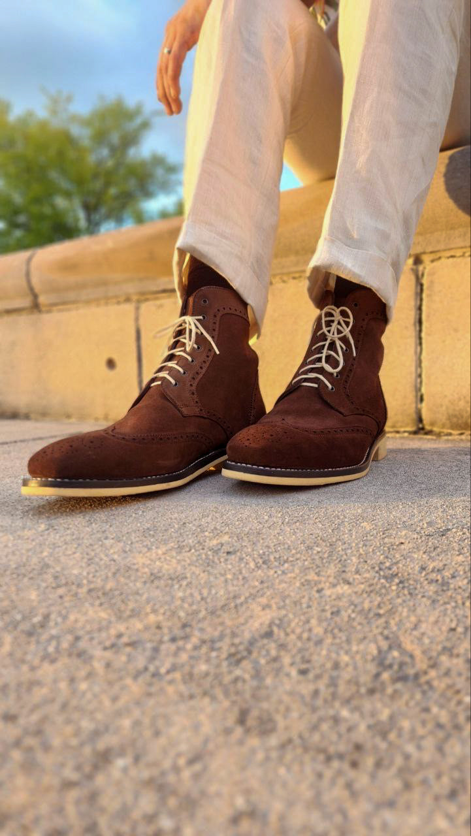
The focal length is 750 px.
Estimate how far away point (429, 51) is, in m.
0.774
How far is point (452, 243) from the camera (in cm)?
109.6
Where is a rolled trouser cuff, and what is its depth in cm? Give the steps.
Location: (223, 266)
Opposite edges: (179, 233), (265, 309)
Size in the image = √((265 - 179)² + (309 - 233)²) = 115 px
Physical size ≈ 12.3 cm
Depth = focal length × physical size / size in the image = 750 × 12.3 / 115 = 80.2 cm
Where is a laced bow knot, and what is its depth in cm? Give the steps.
Location: (328, 347)
Opposite edges: (312, 385), (345, 307)
Size in the image = √((345 - 312)² + (385 - 307)²) = 85 px
Physical size ≈ 9.1 cm
Depth = focal length × physical size / size in the image = 750 × 9.1 / 85 = 80.3 cm
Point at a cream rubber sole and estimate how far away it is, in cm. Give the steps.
Location: (121, 485)
Opposite edges: (23, 495), (225, 460)
Size in the image = √((225 - 23)² + (495 - 460)²) = 205 px
Physical size ≈ 19.3 cm
Depth = focal length × physical size / size in the image = 750 × 19.3 / 205 = 70.6 cm
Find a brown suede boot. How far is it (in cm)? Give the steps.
Location: (167, 411)
Opposite edges: (33, 495), (247, 337)
Size in the image = √((247 - 33)² + (495 - 337)²) = 266 px
Physical size ≈ 27.4 cm
Depth = focal length × physical size / size in the image = 750 × 27.4 / 266 = 77.3 cm
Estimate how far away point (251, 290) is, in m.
0.832
